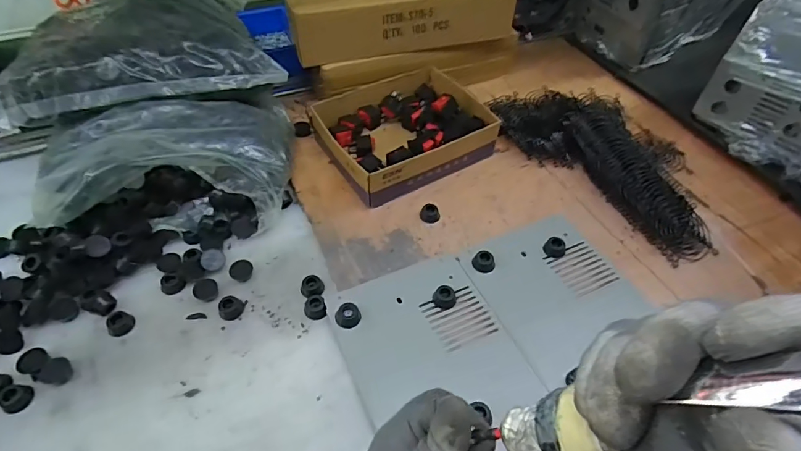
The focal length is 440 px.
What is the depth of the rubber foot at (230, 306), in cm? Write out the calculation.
Opposite edges: (218, 308), (244, 308)
Physical size ≈ 2.8 cm
Apparent size = 244 − 218 = 26 px
Depth = focal length × physical size / apparent size = 440 × 2.8 / 26 = 47.4 cm
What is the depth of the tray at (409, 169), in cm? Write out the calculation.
Opposite edges: (331, 160), (474, 96)
Physical size ≈ 21.9 cm
Apparent size = √((474 − 331)² + (160 − 96)²) = 157 px
Depth = focal length × physical size / apparent size = 440 × 21.9 / 157 = 61.4 cm
